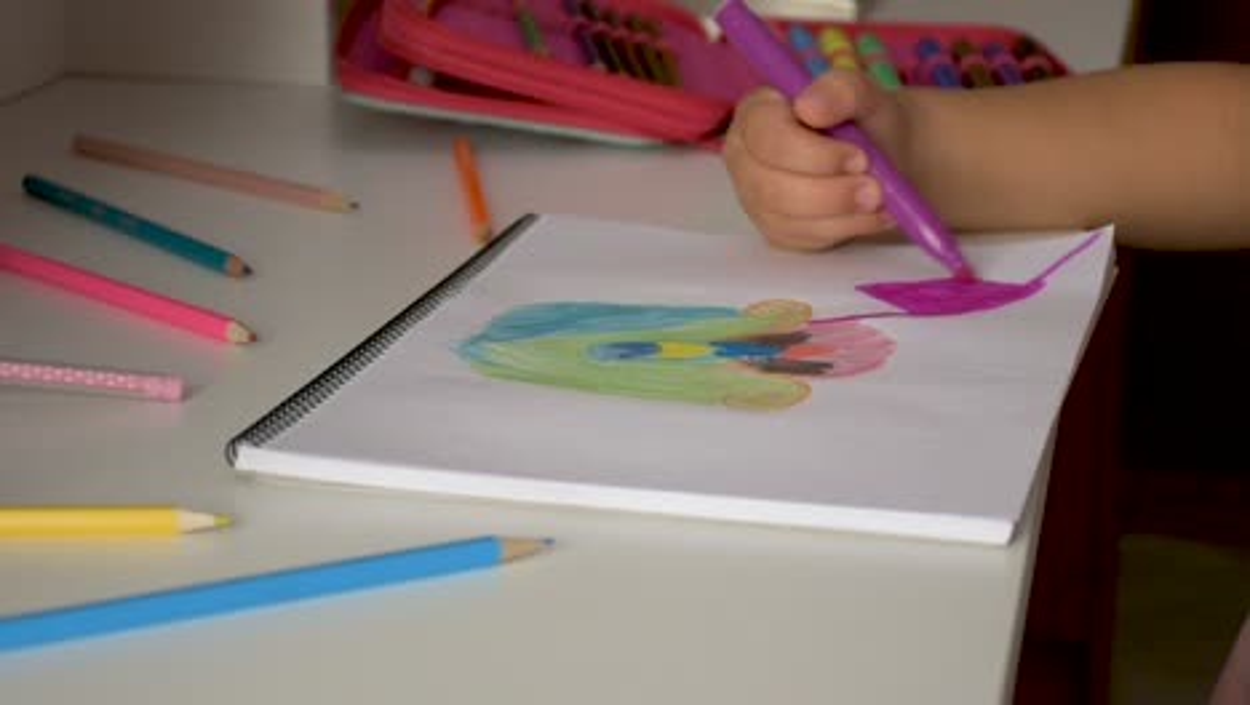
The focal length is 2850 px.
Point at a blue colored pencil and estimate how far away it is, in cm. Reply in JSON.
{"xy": [134, 225], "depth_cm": 131.9}
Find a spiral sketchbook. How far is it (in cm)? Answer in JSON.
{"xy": [709, 383], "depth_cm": 110.5}
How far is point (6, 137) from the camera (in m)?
1.52
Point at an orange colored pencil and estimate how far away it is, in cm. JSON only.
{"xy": [212, 174], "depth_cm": 142.4}
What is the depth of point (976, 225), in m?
1.35
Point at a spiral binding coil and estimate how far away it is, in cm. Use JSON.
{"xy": [372, 345], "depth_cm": 114.3}
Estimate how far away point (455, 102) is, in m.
1.51
